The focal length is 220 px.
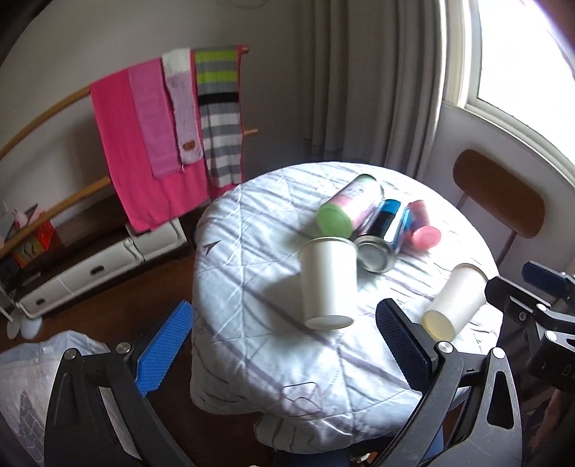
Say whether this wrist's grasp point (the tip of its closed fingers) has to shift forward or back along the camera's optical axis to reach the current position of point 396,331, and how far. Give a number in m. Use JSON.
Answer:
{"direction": "back", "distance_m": 0.046}

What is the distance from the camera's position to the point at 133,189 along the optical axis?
85.1cm

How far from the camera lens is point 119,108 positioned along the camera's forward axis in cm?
63.7

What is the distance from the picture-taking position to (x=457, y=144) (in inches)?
25.57

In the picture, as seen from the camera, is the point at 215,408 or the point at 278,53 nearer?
the point at 215,408

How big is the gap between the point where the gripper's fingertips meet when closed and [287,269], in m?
0.17

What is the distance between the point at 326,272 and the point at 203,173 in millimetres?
980

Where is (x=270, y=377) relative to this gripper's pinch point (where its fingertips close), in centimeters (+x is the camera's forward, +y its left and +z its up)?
(6.3, 1.2, -10.9)

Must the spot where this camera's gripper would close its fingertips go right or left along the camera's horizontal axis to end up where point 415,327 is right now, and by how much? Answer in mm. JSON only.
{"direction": "right", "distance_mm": 58}

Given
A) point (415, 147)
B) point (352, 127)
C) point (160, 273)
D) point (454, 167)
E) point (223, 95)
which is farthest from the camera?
point (160, 273)

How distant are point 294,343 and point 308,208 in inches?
9.82

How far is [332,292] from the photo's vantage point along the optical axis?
0.695 feet

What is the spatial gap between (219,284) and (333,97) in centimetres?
115.7

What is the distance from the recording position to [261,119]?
129.6 centimetres

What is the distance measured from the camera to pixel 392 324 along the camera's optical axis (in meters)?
0.09

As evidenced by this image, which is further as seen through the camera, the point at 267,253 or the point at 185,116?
the point at 185,116

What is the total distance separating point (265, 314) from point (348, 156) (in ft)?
3.71

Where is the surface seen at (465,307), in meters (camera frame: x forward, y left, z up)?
(0.176, -0.206, -0.079)

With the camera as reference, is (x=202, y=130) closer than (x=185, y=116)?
No

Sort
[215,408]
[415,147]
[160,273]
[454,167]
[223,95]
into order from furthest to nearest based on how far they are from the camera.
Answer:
[160,273] → [223,95] → [415,147] → [454,167] → [215,408]

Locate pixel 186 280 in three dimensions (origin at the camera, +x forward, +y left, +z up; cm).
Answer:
(115.6, 54.3, -24.4)

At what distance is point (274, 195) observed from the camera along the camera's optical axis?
43.4 cm

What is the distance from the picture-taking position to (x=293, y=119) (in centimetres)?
141.5

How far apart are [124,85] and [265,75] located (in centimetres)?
86.5

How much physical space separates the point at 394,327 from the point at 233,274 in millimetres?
240

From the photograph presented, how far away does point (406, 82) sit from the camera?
0.63 meters

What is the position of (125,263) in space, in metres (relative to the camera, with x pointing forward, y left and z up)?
(1.036, 0.901, -0.153)
